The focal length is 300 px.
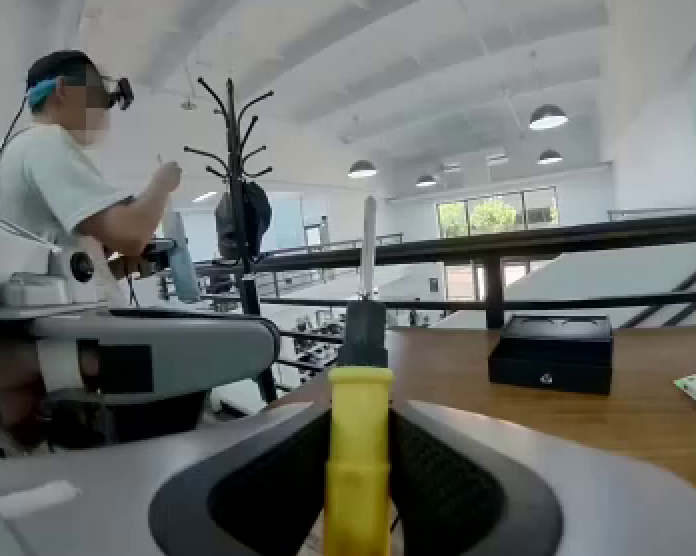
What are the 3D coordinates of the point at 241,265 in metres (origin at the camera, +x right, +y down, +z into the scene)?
(-0.391, -0.045, 1.080)

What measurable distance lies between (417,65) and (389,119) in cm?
139.9

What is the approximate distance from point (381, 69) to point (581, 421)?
4.728 m

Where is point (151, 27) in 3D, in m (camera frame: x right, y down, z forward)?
(-2.134, -2.583, 2.290)

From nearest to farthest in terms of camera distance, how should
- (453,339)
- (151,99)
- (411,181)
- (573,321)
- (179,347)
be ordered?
(179,347)
(573,321)
(453,339)
(151,99)
(411,181)

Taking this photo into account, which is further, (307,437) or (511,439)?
(307,437)

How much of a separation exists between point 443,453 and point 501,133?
6.387 m

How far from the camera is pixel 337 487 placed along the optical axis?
0.303 feet

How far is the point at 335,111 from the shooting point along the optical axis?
4632 mm

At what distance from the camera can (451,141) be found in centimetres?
549.6

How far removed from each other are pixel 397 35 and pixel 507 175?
143.20 inches

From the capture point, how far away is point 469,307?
3.259 ft

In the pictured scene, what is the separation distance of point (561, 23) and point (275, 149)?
471.8 cm

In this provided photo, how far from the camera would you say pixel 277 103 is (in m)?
4.441

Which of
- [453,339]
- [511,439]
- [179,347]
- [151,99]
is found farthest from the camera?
[151,99]

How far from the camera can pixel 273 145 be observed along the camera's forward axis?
4.929 meters

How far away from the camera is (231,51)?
307.1 cm

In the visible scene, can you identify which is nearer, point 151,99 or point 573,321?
point 573,321

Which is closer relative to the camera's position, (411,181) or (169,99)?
(169,99)

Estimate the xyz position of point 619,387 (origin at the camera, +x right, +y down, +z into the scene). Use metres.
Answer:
(0.504, 0.216, 0.433)

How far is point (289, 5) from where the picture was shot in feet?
8.244

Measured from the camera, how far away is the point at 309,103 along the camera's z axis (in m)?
4.582

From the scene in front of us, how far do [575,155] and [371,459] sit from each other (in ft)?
22.057
